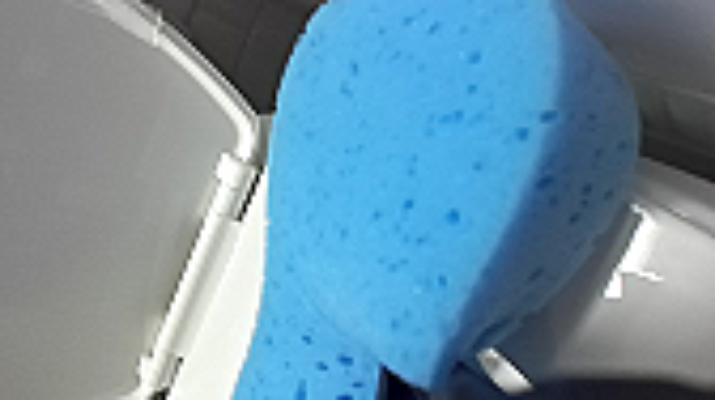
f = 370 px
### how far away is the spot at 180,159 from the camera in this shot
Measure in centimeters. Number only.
26.5

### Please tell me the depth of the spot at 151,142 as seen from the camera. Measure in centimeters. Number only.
25.2

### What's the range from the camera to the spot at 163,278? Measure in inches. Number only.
11.6

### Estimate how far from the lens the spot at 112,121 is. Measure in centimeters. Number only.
23.6

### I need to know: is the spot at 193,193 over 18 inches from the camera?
No

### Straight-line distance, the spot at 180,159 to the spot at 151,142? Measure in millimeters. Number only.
22

